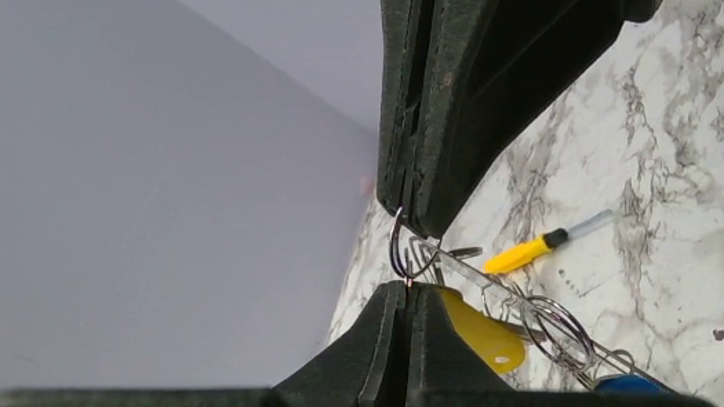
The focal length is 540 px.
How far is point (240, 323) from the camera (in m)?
0.730
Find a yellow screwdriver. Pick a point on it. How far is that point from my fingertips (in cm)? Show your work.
Where the fingertips would meet: at (410, 298), depth ≈ 14.9 cm
Yellow screwdriver: at (517, 257), depth ≈ 51.4 cm
Forward = object depth - fingertip depth = 51.4 - 14.9 = 36.5 cm
Right of the fingertips ≈ 8.5 cm
Down from the fingertips ≈ 0.7 cm
Straight-line distance = sqrt(forward^2 + right^2 + down^2) = sqrt(36.5^2 + 8.5^2 + 0.7^2) = 37.5 cm
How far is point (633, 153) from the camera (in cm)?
48.1
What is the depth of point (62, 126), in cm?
65.6
